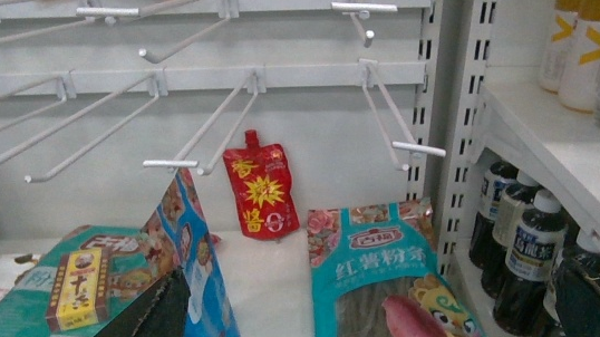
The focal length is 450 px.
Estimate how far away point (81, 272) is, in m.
0.552
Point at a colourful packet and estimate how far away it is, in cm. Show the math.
Pixel: (258, 169)
Opposite edges: (248, 131), (275, 238)
Size in the image = √((275 - 248)² + (238 - 131)²) = 110 px
Real size ≈ 17.5 cm
Distance from the camera = focal length × real size / size in the image = 450 × 17.5 / 110 = 71.6 cm
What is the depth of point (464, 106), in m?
0.663
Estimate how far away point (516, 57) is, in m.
0.627
